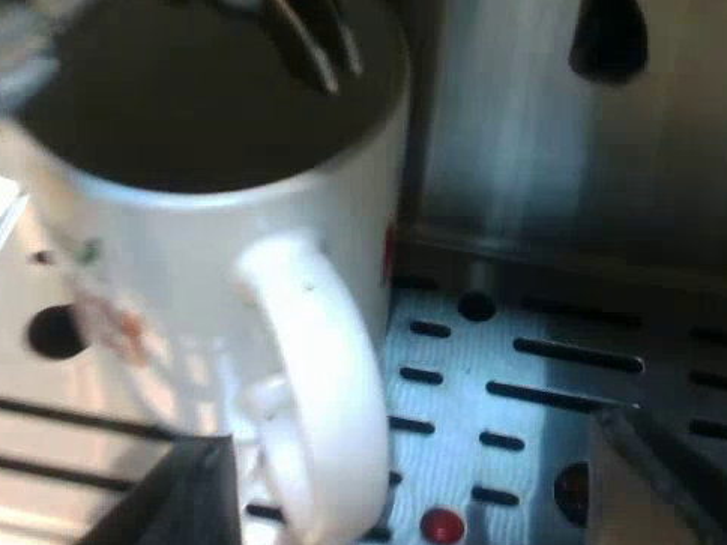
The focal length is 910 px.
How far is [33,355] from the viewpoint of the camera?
248mm

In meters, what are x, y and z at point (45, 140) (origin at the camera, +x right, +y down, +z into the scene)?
(-0.055, -0.023, 0.162)

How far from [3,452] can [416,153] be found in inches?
5.14

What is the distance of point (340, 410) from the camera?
0.158m

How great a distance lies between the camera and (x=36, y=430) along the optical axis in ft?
0.772

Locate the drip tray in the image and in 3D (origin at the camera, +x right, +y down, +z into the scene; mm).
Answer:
(657, 377), at (81, 29, 252)

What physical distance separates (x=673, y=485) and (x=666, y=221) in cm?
17.1

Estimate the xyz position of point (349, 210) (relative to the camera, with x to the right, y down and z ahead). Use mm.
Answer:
(-3, -12, 176)

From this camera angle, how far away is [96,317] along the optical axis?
0.201m

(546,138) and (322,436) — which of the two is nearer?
(322,436)

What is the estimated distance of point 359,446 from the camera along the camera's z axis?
6.38 inches

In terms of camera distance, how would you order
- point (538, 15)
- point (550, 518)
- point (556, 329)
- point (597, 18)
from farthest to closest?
1. point (556, 329)
2. point (550, 518)
3. point (538, 15)
4. point (597, 18)

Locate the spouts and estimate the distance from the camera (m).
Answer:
(281, 9), 0.157 m

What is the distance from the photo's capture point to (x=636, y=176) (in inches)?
9.46

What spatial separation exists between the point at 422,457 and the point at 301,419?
0.273 ft

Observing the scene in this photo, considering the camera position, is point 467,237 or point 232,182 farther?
point 467,237

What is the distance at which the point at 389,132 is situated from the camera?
0.174 meters

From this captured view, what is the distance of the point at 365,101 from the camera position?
0.561 feet

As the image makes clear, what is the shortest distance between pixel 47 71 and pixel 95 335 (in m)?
0.100
